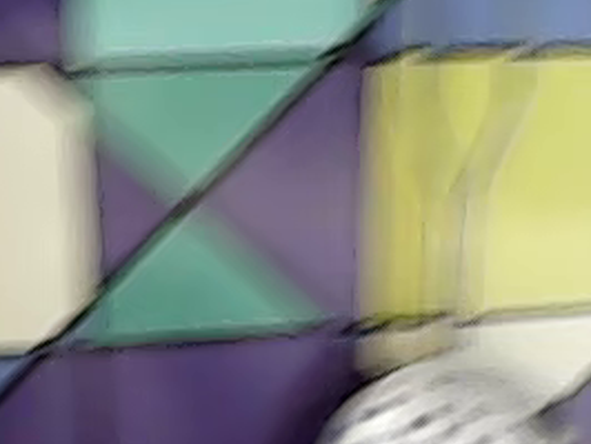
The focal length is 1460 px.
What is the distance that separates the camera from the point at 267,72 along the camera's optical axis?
0.302 m

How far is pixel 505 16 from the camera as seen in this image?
0.312m

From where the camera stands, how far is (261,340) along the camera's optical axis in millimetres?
317

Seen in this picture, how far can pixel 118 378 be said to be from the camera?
312 millimetres

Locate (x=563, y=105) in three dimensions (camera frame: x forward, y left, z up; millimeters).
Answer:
(320, -58, 25)

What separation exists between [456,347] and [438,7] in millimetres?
76

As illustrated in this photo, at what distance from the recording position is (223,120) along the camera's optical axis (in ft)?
0.992

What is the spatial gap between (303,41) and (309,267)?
49 mm

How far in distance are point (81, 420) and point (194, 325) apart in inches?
1.27

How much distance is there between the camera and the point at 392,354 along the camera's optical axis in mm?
326

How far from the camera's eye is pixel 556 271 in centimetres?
33.0

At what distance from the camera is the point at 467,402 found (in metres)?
0.327

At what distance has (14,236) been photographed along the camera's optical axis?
0.978 feet

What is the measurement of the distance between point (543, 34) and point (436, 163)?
0.116 ft

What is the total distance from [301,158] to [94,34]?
0.167 ft

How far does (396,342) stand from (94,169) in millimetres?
78

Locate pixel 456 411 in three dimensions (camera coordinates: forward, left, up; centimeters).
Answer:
(32.6, -3.6, -4.2)

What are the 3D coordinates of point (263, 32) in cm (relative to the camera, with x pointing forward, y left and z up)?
(30.0, 0.7, 3.9)
